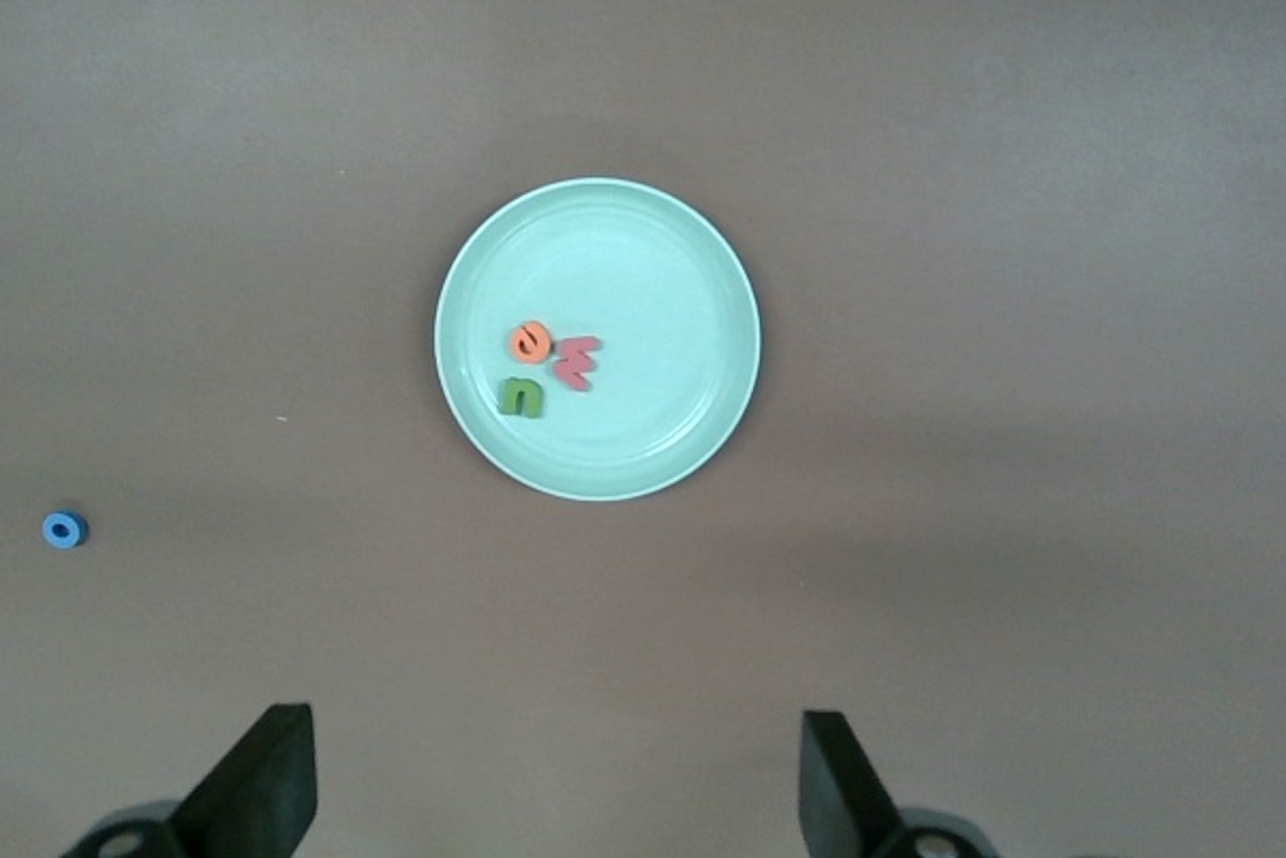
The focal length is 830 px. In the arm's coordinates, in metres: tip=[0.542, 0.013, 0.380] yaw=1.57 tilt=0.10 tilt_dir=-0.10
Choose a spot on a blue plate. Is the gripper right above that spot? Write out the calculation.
Blue plate: at (593, 257)
Where the gripper would land: (602, 391)
Gap right in the image ~ -0.004 m
Gap up in the image ~ 0.084 m
Image right, in the arm's axes = (cos(yaw), sin(yaw)) = (cos(1.57), sin(1.57)) = (0.001, 1.000)
Image up, in the arm's axes = (-sin(yaw), cos(yaw)) = (-1.000, 0.001)
Move = gap right * image right + gap up * image up = -0.004 * (0.001, 1.000) + 0.084 * (-1.000, 0.001) = (-0.084, -0.004) m
New position = tip + move = (0.542, 0.013) + (-0.084, -0.004) = (0.458, 0.009) m
Length of the move = sqrt((-0.084)**2 + (-0.004)**2) = 0.084 m
Lined up (within 0.02 m)? 0.084 >= 0.02, so no
